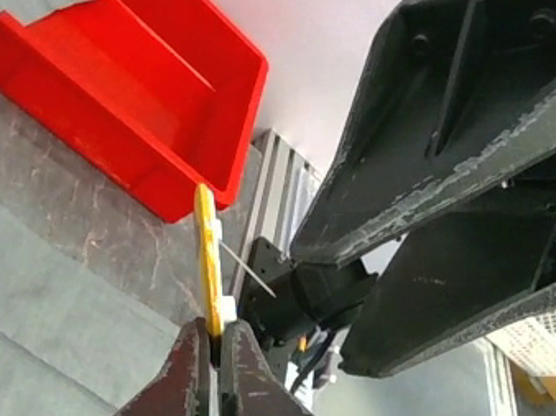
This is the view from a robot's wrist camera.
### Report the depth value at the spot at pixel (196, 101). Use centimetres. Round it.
around 79 cm

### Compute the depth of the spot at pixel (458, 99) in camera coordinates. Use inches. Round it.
around 6 in

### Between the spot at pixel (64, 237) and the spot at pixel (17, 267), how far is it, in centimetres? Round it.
around 6 cm

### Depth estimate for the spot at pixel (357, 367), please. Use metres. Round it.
around 0.17 m

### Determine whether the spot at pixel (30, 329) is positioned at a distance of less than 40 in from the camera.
yes

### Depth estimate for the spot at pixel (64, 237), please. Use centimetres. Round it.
around 53 cm

